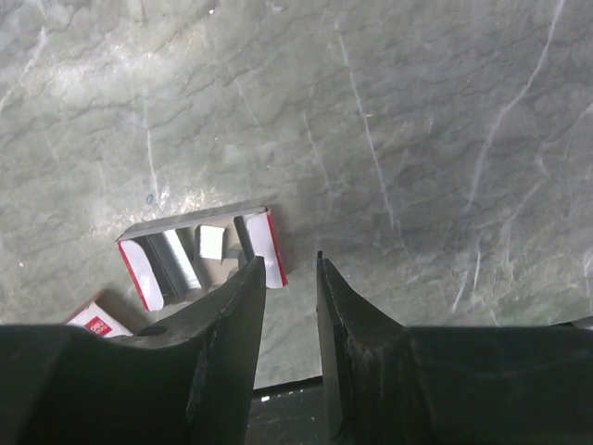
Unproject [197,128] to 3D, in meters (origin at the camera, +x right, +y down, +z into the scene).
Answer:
(-0.043, -0.038, 0.149)

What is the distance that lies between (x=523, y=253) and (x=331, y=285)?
0.116 meters

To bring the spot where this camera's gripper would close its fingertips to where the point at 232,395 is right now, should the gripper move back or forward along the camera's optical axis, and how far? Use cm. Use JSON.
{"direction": "back", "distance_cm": 6.6}

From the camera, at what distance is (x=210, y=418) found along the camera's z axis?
0.068m

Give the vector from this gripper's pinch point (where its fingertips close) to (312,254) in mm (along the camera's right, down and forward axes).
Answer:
(10, -3, 23)

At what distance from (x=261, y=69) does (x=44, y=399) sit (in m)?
0.133

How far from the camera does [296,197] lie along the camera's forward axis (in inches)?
6.34

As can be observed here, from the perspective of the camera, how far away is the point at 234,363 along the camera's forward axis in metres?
0.086

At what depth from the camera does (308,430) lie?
0.707ft

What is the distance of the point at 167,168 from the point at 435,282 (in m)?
0.136

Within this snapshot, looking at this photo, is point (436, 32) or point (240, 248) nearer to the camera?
point (436, 32)

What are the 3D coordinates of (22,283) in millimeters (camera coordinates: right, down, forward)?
(-138, 31, 177)

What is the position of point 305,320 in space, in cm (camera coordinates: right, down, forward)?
(0.1, 5.1, 18.7)

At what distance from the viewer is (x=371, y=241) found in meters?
0.169

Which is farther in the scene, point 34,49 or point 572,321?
point 572,321

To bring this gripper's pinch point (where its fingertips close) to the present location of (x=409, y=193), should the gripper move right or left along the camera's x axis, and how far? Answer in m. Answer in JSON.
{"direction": "right", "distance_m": 0.052}

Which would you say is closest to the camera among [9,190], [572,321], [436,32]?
[436,32]

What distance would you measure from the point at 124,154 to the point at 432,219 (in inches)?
5.42

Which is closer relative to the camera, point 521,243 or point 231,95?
point 231,95

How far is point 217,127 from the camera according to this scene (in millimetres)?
149

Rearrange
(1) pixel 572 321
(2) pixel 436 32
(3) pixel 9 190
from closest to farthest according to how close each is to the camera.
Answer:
(2) pixel 436 32
(3) pixel 9 190
(1) pixel 572 321

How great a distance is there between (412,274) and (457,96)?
83 mm

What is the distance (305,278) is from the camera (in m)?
0.177

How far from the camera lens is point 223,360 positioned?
0.074 meters

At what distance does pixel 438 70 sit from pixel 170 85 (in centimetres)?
10.6

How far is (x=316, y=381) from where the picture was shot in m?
0.204

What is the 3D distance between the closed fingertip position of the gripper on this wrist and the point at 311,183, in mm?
37
